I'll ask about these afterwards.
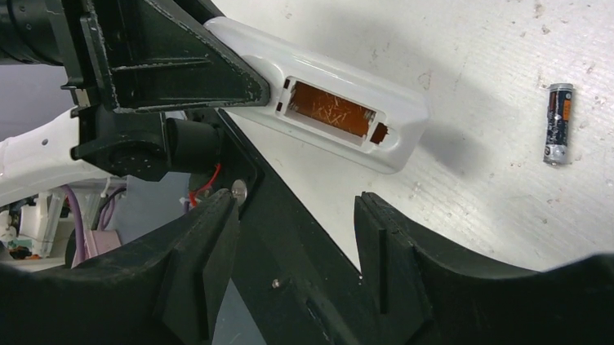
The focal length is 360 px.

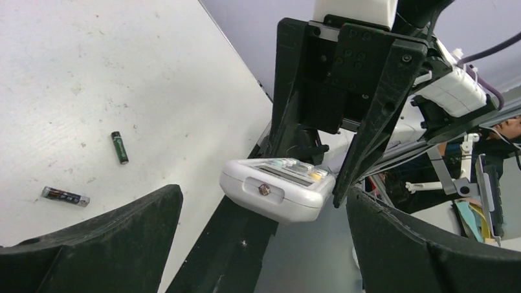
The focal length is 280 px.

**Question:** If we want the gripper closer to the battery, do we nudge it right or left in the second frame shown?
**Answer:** left

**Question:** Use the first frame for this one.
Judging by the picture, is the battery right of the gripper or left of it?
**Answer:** right

